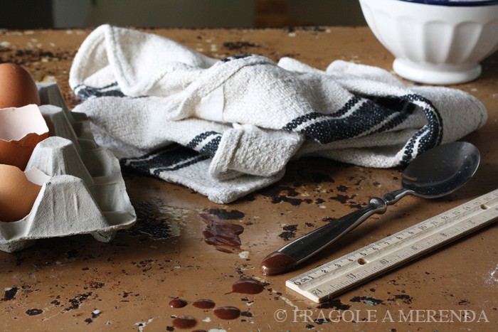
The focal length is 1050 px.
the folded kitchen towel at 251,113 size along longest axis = 0.317 m
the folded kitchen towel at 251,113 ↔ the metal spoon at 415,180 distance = 0.135 m
